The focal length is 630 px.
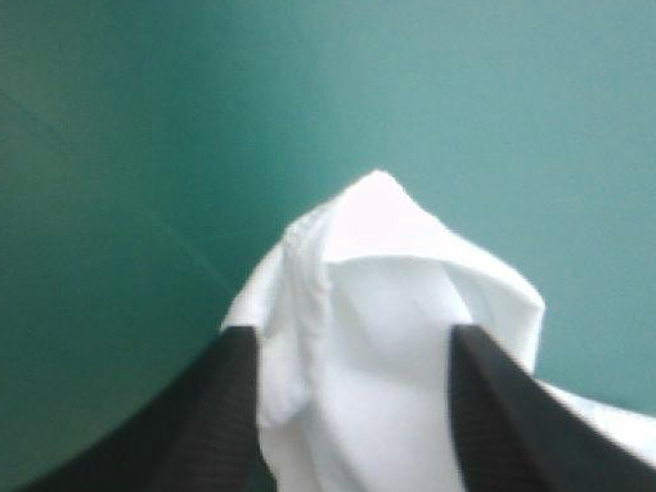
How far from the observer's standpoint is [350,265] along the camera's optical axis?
141 millimetres

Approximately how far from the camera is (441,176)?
16.5 centimetres

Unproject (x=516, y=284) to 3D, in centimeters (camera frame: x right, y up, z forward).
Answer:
(4.7, -1.0, 15.9)

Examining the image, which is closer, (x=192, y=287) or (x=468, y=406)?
(x=468, y=406)

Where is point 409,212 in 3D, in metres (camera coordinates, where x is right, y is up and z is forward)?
(0.021, 0.009, 0.162)

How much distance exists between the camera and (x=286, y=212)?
0.169 meters

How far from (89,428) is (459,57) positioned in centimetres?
13.7

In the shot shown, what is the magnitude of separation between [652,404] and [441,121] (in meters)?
0.087

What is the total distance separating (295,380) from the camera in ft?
0.465

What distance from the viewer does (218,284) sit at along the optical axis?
0.169m

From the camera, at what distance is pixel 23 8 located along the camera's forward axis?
0.595 ft

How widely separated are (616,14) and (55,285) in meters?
0.165

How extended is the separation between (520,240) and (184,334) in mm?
90

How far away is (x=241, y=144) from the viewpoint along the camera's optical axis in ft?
0.563

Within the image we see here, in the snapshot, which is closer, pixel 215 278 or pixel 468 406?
pixel 468 406

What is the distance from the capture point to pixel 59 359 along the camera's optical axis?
6.76 inches

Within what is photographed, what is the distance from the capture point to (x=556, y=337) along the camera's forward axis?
0.522 feet

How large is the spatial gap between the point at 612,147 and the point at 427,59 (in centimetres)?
5.3

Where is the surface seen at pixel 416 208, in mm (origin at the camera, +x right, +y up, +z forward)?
(23, 10, 164)
